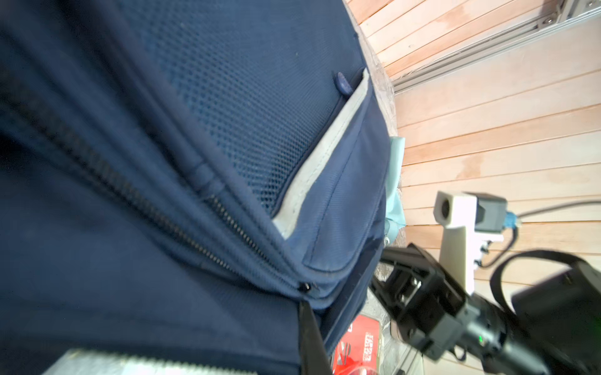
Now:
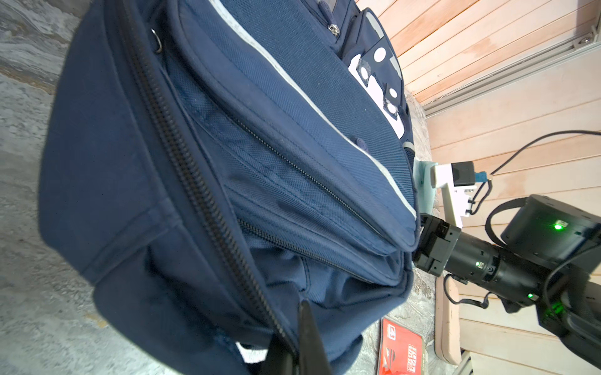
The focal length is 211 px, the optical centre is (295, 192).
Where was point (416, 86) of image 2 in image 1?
[387, 56]
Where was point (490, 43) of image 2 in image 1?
[464, 13]
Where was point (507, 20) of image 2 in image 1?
out of view
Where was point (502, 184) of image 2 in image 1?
[461, 165]
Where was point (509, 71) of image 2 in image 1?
[476, 49]
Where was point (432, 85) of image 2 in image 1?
[403, 57]
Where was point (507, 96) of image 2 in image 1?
[472, 75]
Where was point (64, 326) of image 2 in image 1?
out of view
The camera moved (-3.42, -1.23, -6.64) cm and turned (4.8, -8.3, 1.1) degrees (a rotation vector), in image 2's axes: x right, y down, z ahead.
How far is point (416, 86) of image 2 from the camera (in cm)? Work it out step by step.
Same point in image 1: (387, 56)
Lens distortion: small, but non-square pixels can throw off triangulation
Depth by eye ≈ 67.4 cm
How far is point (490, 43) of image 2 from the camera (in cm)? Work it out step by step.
Same point in image 1: (464, 13)
Lens distortion: small, but non-square pixels can throw off triangulation
Depth by eye ≈ 54.3 cm
